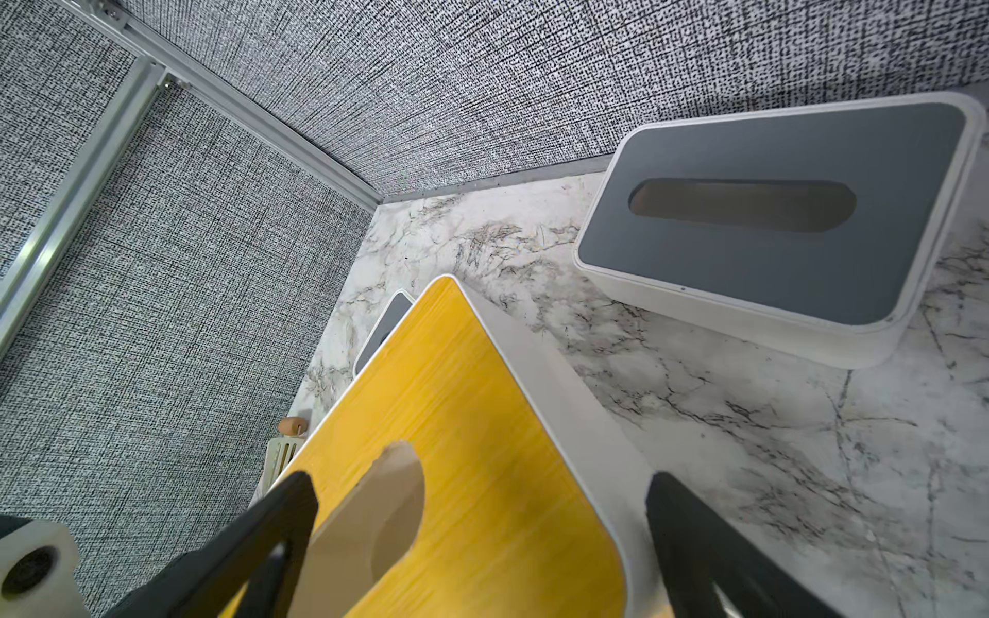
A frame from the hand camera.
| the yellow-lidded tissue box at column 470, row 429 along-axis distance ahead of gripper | 3 cm |
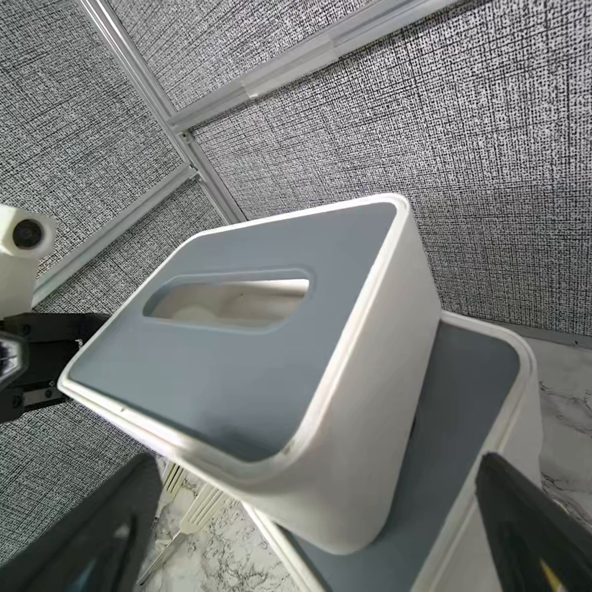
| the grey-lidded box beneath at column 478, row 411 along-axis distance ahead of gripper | 3 cm |
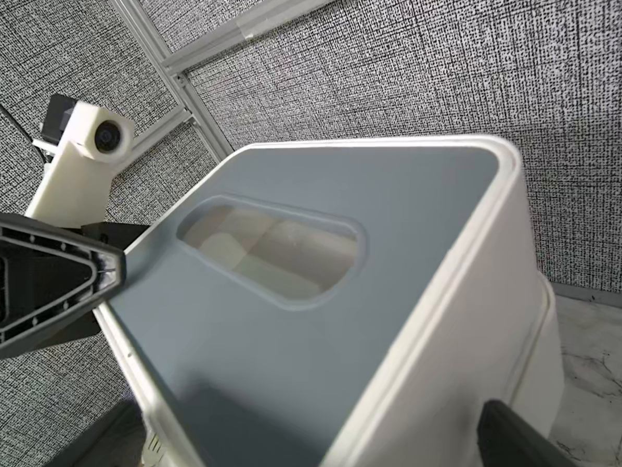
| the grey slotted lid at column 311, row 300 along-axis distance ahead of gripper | 3 cm |
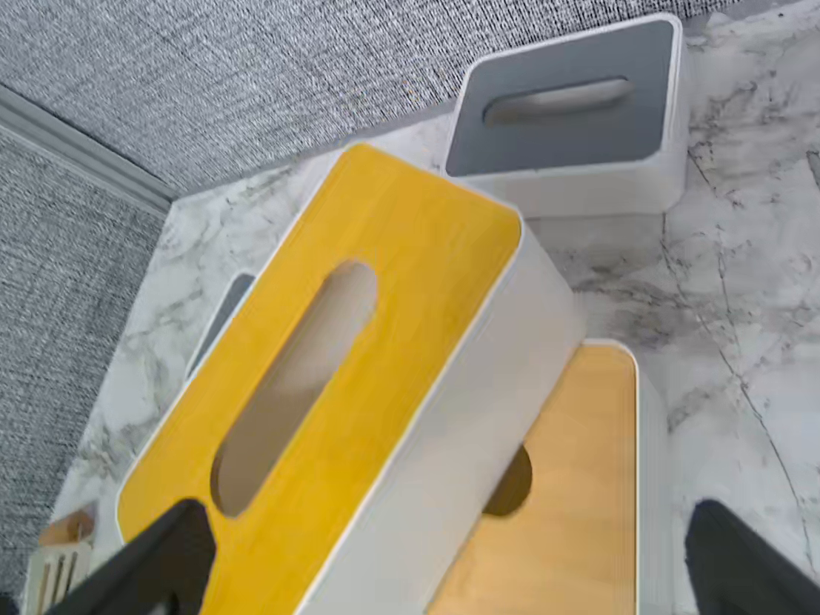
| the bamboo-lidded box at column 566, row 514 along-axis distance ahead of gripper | 9 cm |
